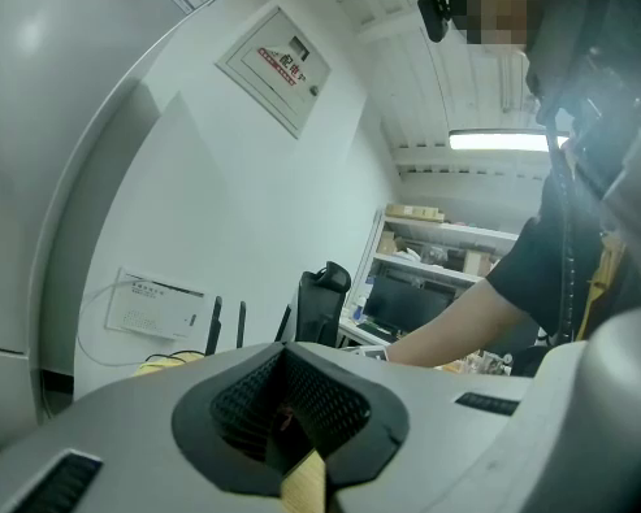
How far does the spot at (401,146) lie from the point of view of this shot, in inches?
The distance between the lens and the spot at (401,146) is 89.7 in.

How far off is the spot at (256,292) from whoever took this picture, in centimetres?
Looking through the camera, the spot at (256,292) is about 85.5 cm away.

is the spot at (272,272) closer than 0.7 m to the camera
Nope.

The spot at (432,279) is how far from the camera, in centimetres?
The spot at (432,279) appears at a camera distance of 219.7 cm.

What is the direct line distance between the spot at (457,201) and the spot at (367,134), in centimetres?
The direct distance between the spot at (457,201) and the spot at (367,134) works out to 156.3 cm.

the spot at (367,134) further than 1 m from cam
Yep.

